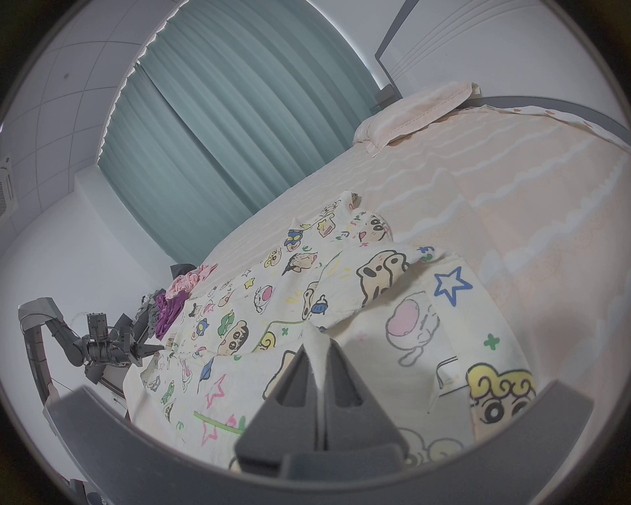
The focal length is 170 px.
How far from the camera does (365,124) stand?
2.409 ft

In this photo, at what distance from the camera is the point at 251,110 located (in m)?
1.111

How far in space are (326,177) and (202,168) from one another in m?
1.494

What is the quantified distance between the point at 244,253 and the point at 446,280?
52.5cm

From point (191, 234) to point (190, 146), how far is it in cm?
107.1

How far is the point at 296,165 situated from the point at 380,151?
1.104 m

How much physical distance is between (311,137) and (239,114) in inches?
26.42

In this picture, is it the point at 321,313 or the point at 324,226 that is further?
the point at 324,226

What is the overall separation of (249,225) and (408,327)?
104.0cm

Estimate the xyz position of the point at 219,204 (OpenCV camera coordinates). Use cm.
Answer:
(-101.1, -50.3, 162.2)

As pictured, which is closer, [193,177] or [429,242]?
[429,242]

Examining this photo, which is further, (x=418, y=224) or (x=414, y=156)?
(x=414, y=156)

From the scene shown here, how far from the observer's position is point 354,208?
26.8 centimetres

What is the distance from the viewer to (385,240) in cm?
15.5

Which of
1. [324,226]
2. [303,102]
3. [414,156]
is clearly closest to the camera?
[324,226]

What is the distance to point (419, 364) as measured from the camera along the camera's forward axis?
73 mm

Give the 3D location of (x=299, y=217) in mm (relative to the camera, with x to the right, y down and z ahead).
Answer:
(-40, -87, 422)

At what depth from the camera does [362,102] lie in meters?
1.059

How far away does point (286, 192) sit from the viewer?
1079 mm

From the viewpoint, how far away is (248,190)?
5.012 feet

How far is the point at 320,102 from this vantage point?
107.8 centimetres

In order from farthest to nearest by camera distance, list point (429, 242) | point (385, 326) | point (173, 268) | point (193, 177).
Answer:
point (193, 177)
point (173, 268)
point (429, 242)
point (385, 326)

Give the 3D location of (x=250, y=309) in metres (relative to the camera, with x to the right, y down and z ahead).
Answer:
(-0.091, 0.079, 0.223)
